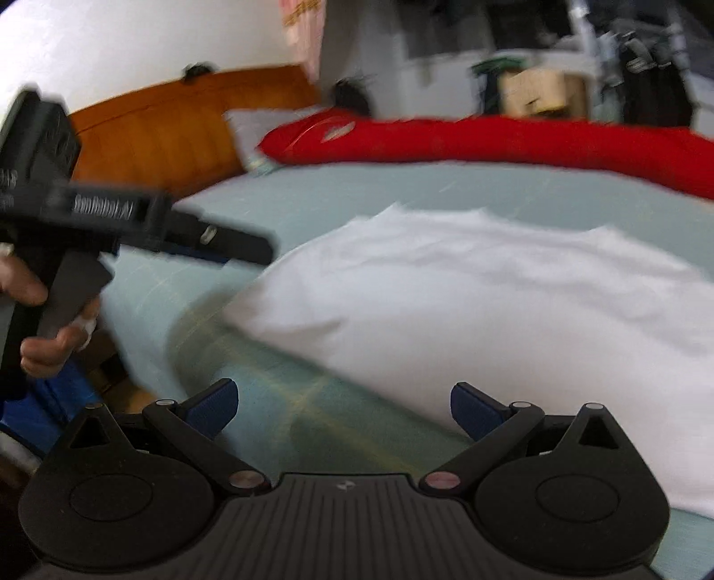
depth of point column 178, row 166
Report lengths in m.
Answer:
1.134 m
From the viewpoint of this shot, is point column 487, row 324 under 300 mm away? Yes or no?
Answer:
yes
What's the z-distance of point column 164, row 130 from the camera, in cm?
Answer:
105.6 cm
